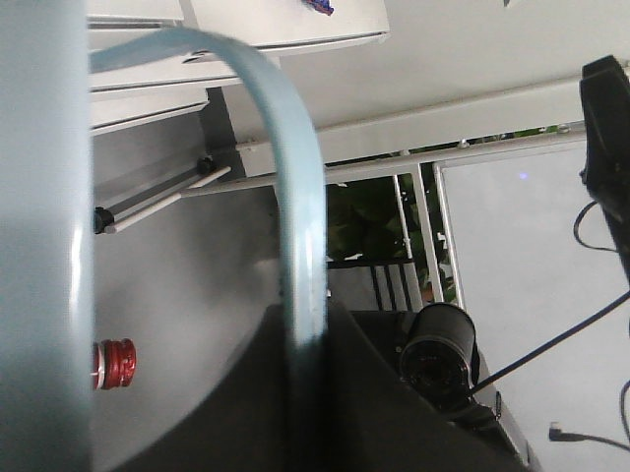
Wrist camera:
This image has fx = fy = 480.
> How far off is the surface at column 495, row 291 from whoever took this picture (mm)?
1143
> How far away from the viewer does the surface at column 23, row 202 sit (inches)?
3.1
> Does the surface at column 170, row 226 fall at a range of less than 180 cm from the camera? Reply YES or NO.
YES
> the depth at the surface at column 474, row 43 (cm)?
124.2
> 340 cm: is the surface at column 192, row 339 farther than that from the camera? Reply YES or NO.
NO
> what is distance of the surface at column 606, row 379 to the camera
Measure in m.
1.110
